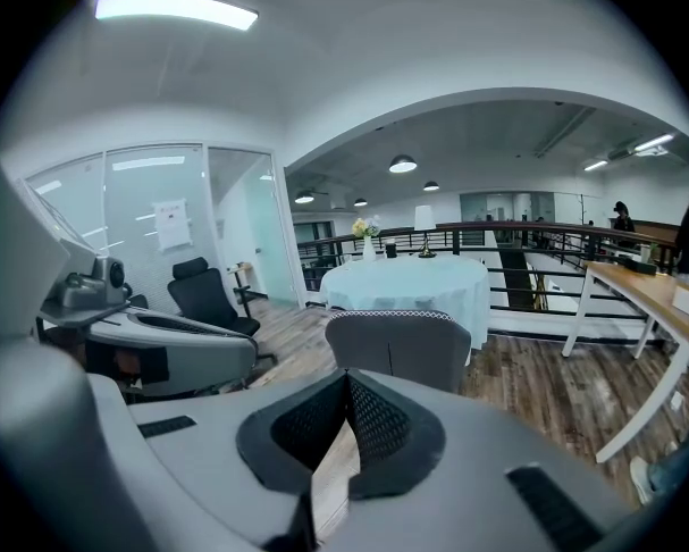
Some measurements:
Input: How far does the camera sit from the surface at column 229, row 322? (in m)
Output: 1.390
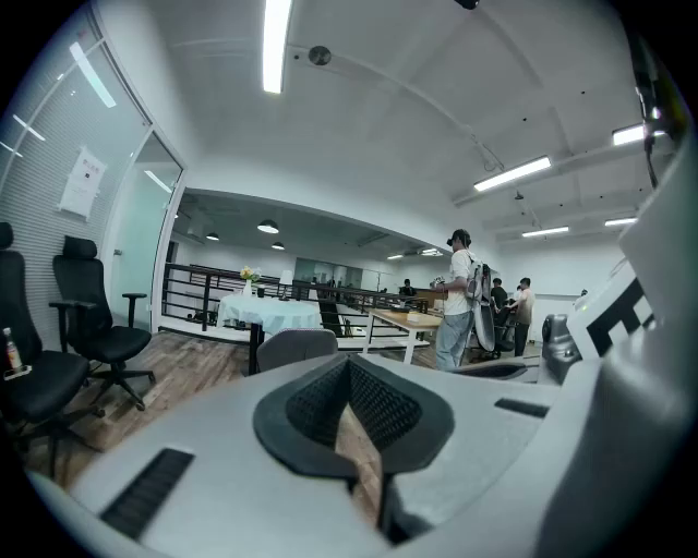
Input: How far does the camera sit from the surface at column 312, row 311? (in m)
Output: 1.567
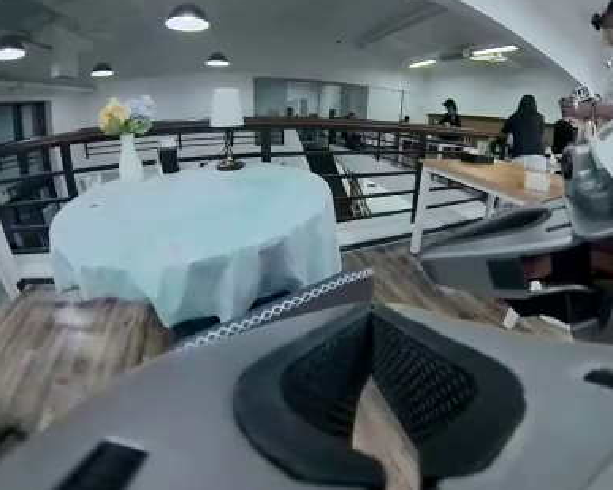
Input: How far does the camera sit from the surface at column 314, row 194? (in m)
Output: 0.791
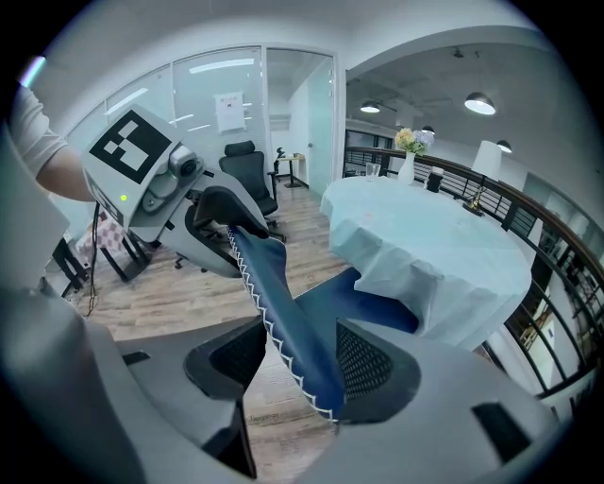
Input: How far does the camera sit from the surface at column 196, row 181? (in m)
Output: 0.122
